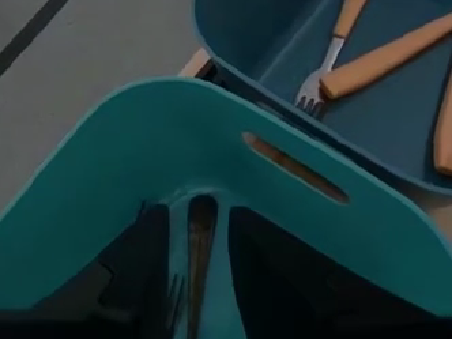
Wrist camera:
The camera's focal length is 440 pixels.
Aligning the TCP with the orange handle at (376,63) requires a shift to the right.
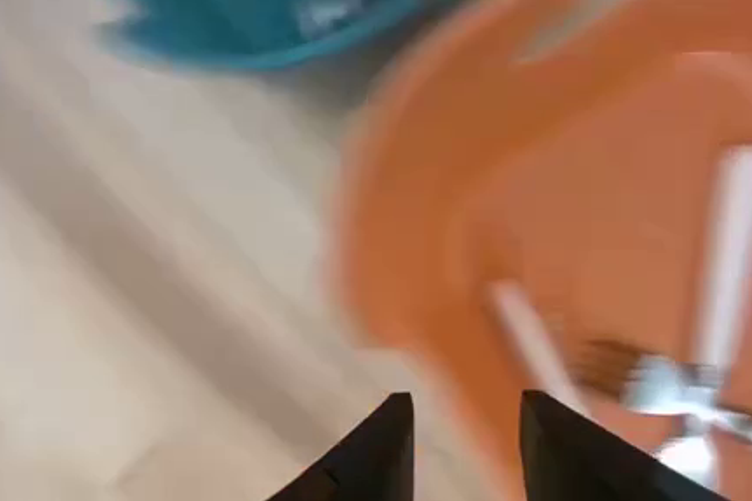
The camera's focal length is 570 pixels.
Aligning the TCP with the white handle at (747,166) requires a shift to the right.
